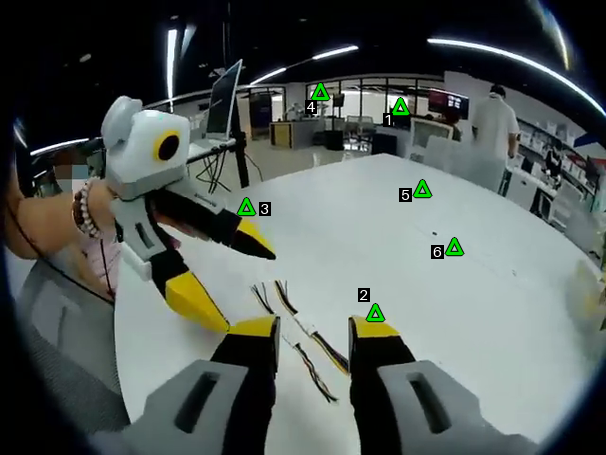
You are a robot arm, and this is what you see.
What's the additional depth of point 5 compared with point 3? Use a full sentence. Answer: The extra depth of point 5 over point 3 is 9.4 centimetres.
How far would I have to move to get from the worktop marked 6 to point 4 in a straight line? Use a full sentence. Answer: Measured in 3D, the distance from the worktop marked 6 to point 4 is 609.5 centimetres.
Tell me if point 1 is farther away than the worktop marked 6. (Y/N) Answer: Y.
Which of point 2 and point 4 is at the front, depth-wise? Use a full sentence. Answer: In the depth comparison of point 2 and point 4, the closer one is point 2.
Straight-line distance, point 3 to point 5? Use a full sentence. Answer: From point 3 to point 5 it is 54.6 centimetres.
